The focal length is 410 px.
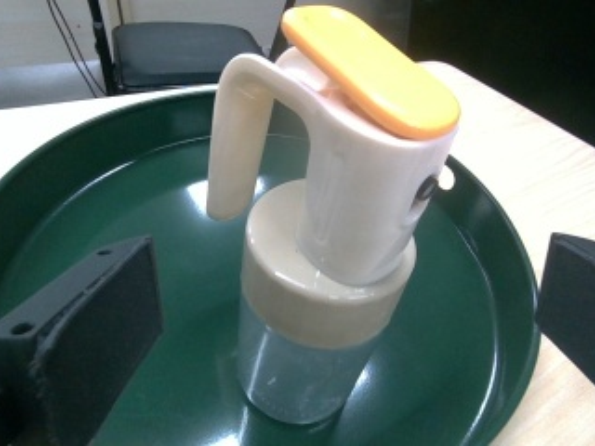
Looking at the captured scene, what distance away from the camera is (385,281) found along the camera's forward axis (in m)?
0.128

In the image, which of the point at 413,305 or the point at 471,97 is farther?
the point at 471,97

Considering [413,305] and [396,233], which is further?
[413,305]

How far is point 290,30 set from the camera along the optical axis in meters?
0.105

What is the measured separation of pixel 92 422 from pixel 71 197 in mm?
255

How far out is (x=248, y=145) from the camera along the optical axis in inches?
6.41

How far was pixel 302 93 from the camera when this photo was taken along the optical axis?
10.7 cm

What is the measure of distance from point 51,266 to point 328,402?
0.183 metres

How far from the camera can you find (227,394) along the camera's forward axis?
0.664 ft

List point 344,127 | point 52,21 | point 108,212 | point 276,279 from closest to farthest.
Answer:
point 344,127 → point 276,279 → point 108,212 → point 52,21

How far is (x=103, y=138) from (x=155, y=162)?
4.5 centimetres

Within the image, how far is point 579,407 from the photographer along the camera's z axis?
0.218m

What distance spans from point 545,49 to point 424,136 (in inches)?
36.64

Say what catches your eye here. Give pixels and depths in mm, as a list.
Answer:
- bottle (333, 242): 117 mm
- tray (54, 186): 270 mm

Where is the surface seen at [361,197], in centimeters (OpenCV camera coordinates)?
(1.7, -0.6, 10.4)

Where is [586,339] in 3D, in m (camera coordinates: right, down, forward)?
(0.057, 0.023, 0.077)

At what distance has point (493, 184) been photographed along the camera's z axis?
0.366 m

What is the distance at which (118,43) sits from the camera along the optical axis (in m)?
1.078
